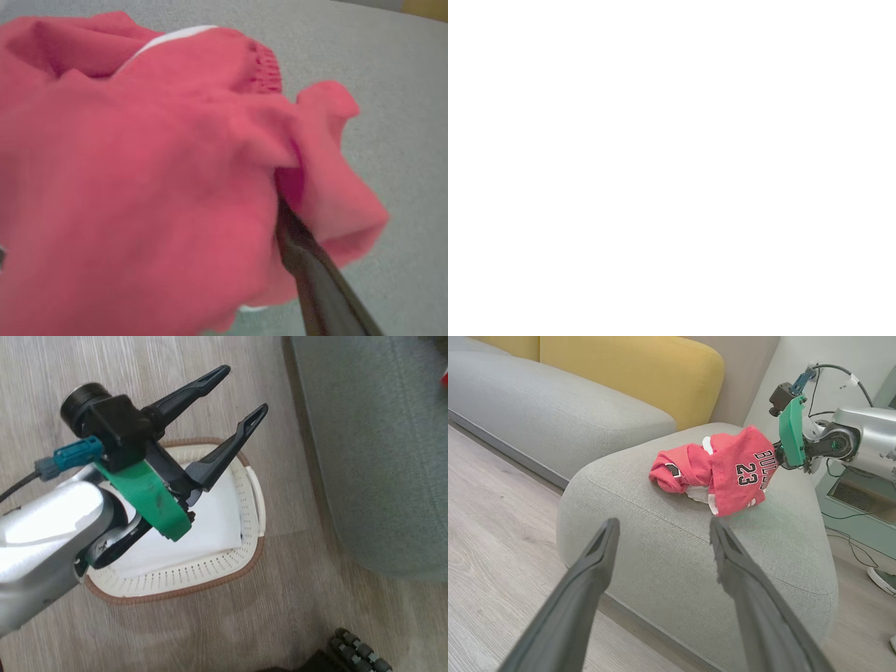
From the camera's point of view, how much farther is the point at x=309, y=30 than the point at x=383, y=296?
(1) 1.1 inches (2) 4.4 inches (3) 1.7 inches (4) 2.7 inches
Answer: 2
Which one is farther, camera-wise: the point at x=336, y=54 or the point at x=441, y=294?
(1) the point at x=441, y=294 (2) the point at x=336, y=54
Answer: 2
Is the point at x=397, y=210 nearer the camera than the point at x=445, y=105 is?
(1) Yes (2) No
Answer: 1
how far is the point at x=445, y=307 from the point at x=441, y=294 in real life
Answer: 0.5 inches
